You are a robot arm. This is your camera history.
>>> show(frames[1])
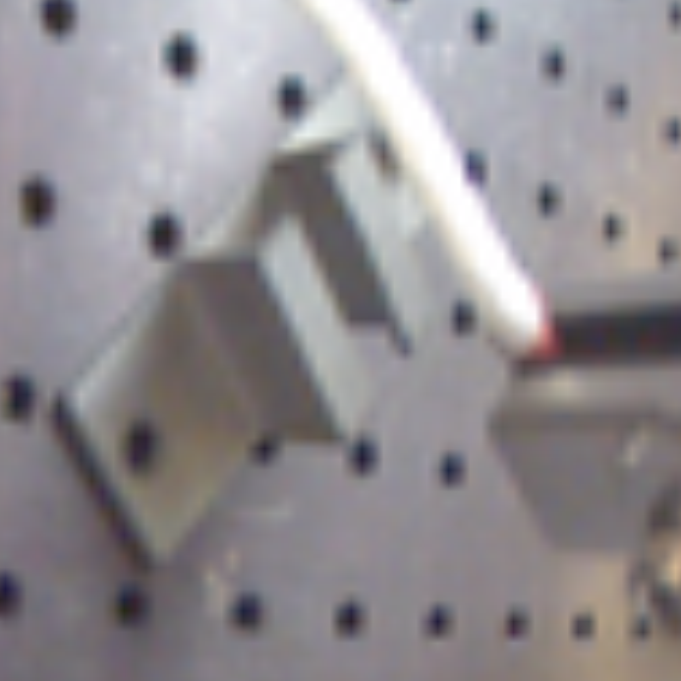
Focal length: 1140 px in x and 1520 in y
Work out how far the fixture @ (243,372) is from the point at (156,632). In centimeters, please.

3.8 centimetres

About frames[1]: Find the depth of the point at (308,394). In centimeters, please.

19.2 centimetres

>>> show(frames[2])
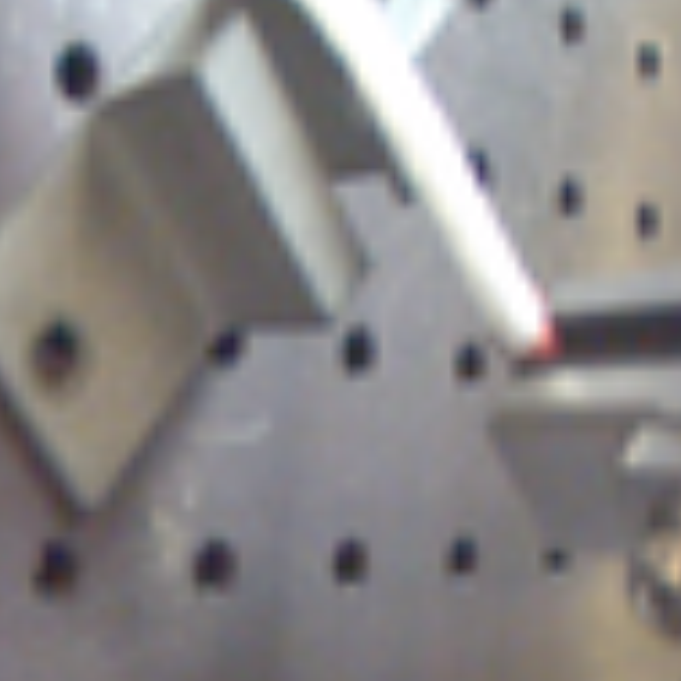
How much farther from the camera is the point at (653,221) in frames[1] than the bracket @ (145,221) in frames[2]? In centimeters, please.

14.0 centimetres

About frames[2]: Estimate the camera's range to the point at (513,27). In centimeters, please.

20.1 centimetres

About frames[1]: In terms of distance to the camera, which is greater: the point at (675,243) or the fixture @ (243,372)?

the point at (675,243)

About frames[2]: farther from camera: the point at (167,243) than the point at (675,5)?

no

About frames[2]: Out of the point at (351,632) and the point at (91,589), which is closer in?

the point at (91,589)

